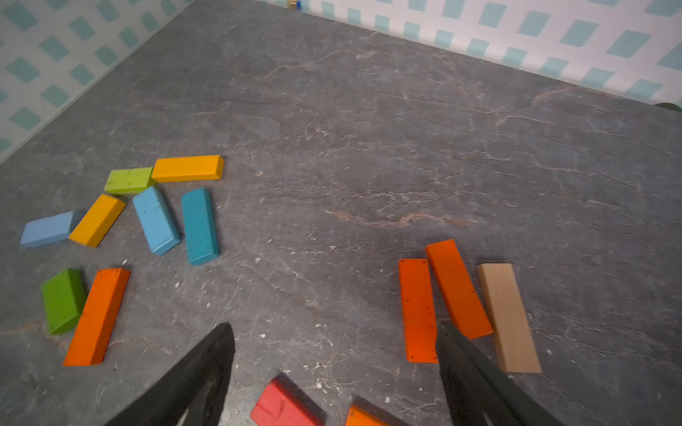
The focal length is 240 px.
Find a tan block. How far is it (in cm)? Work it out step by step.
Location: (509, 317)
Edge pixels: (491, 324), (526, 314)
Span in the image = sqrt((526 - 491)**2 + (324 - 314)**2) = 36 px
Real span ~ 3.5 cm
Distance from the camera = focal length * real span / span in the image = 240 * 3.5 / 36 = 23.3 cm
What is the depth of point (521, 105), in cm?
35.4
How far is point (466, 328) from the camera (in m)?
0.23
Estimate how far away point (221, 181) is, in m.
0.33
